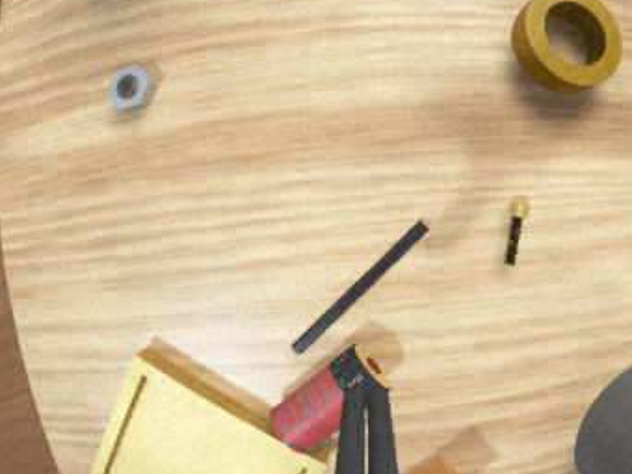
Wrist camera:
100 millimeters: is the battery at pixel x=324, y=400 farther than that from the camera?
yes
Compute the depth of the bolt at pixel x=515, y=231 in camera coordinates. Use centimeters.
18.1
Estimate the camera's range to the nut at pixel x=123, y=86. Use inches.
7.7
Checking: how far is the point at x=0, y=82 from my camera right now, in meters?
0.205
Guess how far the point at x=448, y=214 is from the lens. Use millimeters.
191
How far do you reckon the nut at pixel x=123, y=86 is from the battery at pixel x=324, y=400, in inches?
6.7
